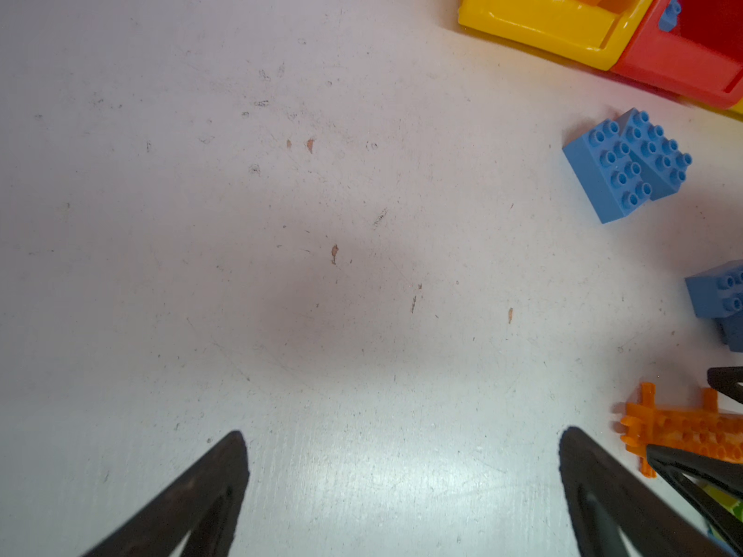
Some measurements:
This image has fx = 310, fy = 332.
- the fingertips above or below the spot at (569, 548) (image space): above
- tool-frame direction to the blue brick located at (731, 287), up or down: down
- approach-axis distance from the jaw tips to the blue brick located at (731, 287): 147 mm
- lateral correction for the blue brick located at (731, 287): right
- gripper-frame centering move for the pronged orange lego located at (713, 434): right: 225 mm / down: 108 mm
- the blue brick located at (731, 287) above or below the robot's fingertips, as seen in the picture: above
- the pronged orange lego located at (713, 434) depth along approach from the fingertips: 87 mm
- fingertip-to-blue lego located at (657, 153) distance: 281 mm
